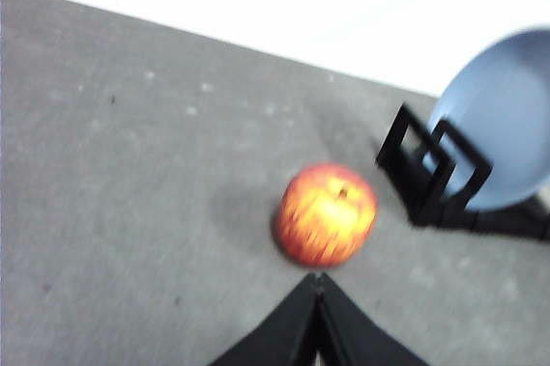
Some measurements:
> Is the blue plate at (522, 112) closer to the image's left edge than to its right edge?
Options: yes | no
no
> Which side of the blue plate at (522, 112) do I nudge, right or left, so it ends up closer to the middle of the image?
Options: left | right
right
